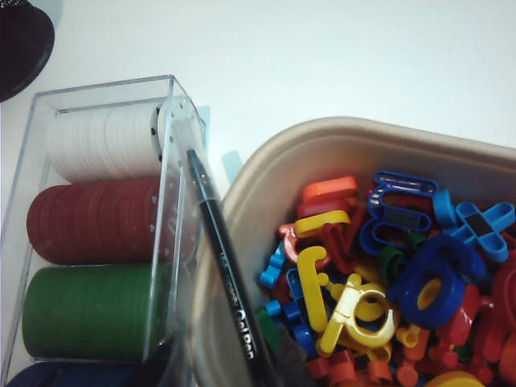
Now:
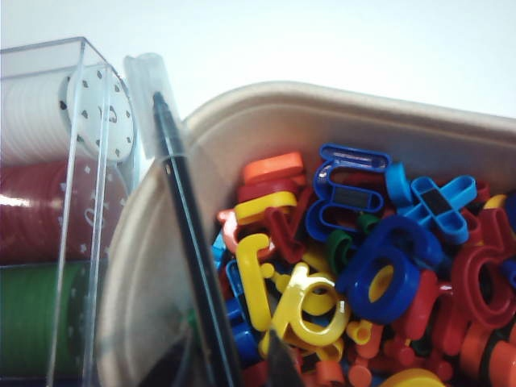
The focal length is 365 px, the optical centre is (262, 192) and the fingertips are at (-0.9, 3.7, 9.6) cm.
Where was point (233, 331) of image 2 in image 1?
[295, 329]
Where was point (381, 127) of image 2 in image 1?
[431, 158]
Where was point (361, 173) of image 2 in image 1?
[410, 197]
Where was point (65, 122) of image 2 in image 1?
[155, 145]
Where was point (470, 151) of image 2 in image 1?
[510, 182]
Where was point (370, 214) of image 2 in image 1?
[419, 233]
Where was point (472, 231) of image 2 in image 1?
[511, 251]
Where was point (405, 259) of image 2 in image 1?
[452, 273]
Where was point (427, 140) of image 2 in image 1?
[472, 170]
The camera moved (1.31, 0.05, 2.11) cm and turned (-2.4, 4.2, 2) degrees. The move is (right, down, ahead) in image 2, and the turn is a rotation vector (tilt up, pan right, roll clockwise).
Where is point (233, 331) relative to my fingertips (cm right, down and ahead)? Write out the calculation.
In image 1: (295, 329)
Lens distortion: small
Corrected for the turn = (295, 329) rotated by (2.4, -4.2, -2) degrees = (272, 311)
Parallax in x = 272 - 233 = 39 px
Pixels from centre = 272 - 262 = 10 px
Depth = (focal length * move right - pixels from centre * move ahead) / parallax = (365 * 1.31 - 10 * 2.11) / 39 = (478.15 - 21.1) / 39 = 457.05 / 39 = 11.7 cm
Right of the camera = (x - centre x) * depth / focal length = (233 - 262) * 11.7 / 365 = -0.9 cm
Down from the camera = (y - centre y) * depth / focal length = (331 - 192) * 11.7 / 365 = 4.5 cm
Offset = (right, down, depth) - fingertips = (-0.9, 4.5, 11.7) - (-0.9, 3.7, 9.6) = (0.0, 0.8, 2.1) cm
Between the fingers? maybe
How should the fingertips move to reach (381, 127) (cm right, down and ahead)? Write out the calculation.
In image 1: (431, 158)
Lens distortion: small
Corrected for the turn = (431, 158) rotated by (2.4, -4.2, -2) degrees = (399, 138)
Parallax in x = 399 - 381 = 18 px
Pixels from centre = 399 - 262 = 137 px
Depth = (focal length * move right - pixels from centre * move ahead) / parallax = (365 * 1.31 - 137 * 2.11) / 18 = (478.15 - 289.07) / 18 = 189.08 / 18 = 10.5 cm
Right of the camera = (x - centre x) * depth / focal length = (381 - 262) * 10.5 / 365 = 3.4 cm
Down from the camera = (y - centre y) * depth / focal length = (127 - 192) * 10.5 / 365 = -1.9 cm
Offset = (right, down, depth) - fingertips = (3.4, -1.9, 10.5) - (-0.9, 3.7, 9.6) = (4.3, -5.6, 0.9) cm
Between the fingers? no
